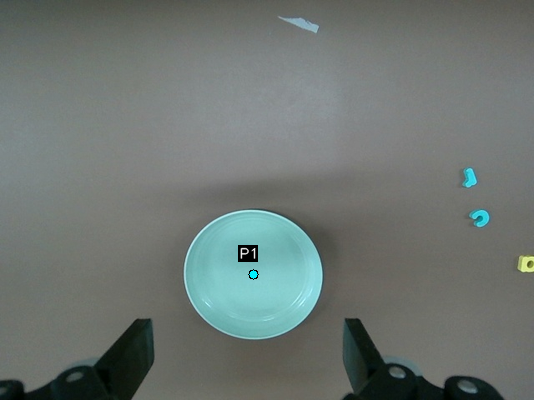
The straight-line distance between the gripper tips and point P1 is 12.8 inches.
